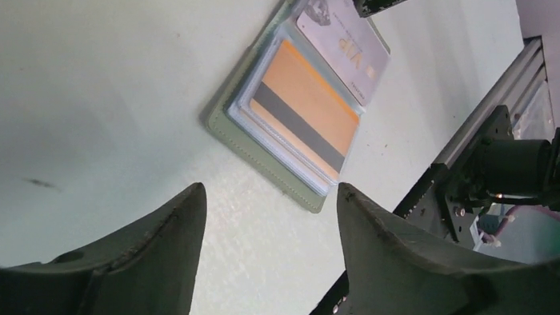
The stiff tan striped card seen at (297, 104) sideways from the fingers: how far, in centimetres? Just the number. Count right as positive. 1.6
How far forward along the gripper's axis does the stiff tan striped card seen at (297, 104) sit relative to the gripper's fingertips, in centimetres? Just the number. 8.1
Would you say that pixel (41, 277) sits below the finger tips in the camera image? yes
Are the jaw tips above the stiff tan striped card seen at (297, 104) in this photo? no
